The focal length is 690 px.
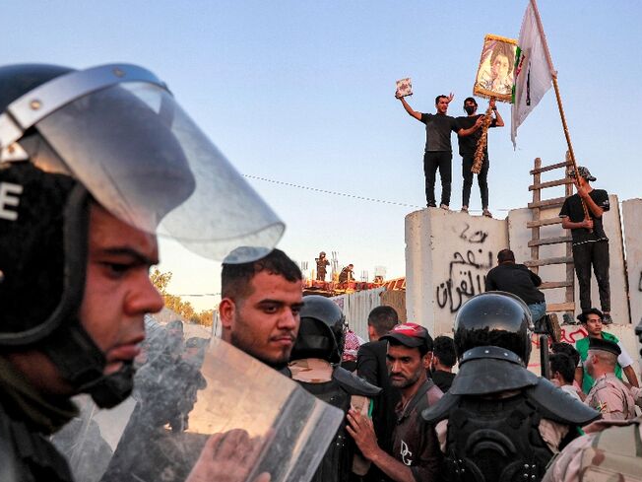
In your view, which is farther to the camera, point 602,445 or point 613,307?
point 613,307

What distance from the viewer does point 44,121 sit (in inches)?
42.9

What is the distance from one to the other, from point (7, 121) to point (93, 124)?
0.43 feet

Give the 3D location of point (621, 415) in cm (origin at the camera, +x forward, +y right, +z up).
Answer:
(542, 235, -136)

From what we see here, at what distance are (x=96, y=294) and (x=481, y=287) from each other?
1159 centimetres

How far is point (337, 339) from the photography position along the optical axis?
3.78 meters

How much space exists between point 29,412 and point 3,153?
0.40 meters

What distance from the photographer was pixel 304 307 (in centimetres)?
395

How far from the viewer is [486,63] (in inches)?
480

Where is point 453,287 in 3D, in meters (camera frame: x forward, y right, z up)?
(11.92, 2.28, -0.80)

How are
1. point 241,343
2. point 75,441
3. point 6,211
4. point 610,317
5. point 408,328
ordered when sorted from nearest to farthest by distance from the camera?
point 6,211
point 75,441
point 241,343
point 408,328
point 610,317

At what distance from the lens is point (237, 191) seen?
1374 mm

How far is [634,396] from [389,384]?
2.34 m

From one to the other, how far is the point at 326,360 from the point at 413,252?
846cm

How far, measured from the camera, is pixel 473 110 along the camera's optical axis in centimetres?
1218

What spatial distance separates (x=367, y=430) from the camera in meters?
3.49

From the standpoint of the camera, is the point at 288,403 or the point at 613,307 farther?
the point at 613,307

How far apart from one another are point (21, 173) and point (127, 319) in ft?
0.95

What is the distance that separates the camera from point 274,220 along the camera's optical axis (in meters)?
1.40

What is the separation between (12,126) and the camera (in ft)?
3.50

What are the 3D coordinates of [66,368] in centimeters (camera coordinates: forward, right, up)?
(106, -40, -20)

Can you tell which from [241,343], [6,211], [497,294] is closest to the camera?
[6,211]

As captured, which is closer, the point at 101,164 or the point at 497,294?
the point at 101,164
